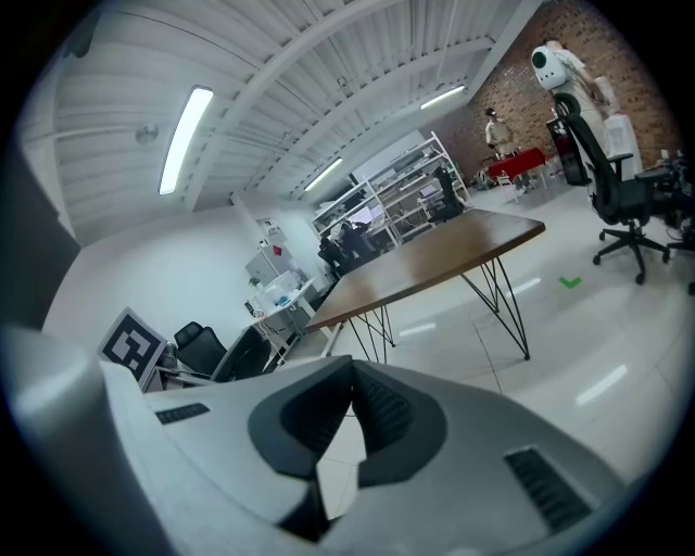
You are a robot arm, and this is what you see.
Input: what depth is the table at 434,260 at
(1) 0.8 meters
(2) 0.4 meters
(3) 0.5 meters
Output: 3
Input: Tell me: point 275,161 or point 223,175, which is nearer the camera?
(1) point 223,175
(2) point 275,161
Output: 1
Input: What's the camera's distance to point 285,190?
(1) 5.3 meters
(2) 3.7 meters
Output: 2
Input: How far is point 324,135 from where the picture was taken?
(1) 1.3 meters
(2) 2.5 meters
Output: 2
